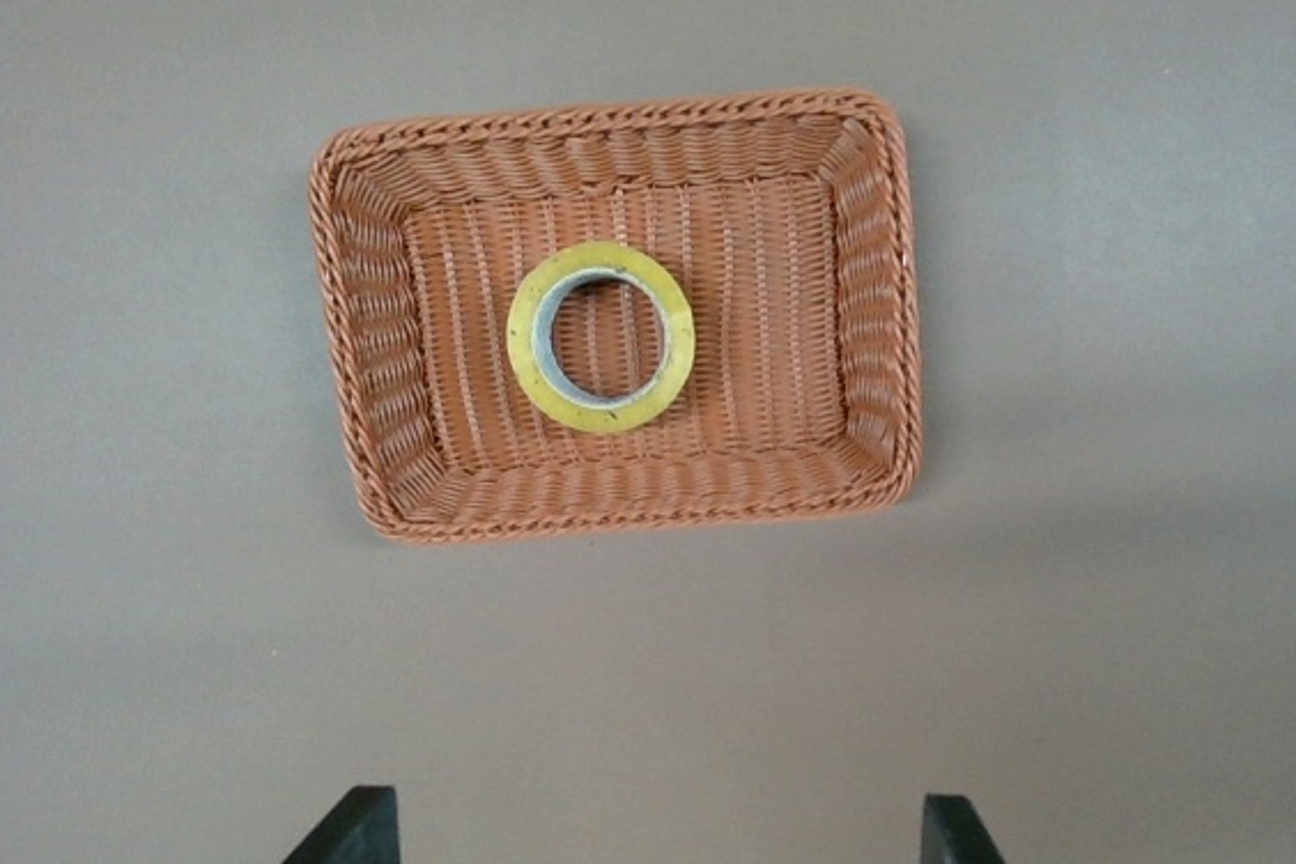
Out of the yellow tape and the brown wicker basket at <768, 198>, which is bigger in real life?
brown wicker basket
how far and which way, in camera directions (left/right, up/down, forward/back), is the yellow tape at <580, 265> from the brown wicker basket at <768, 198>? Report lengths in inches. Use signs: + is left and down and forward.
[+4, +2, -2]
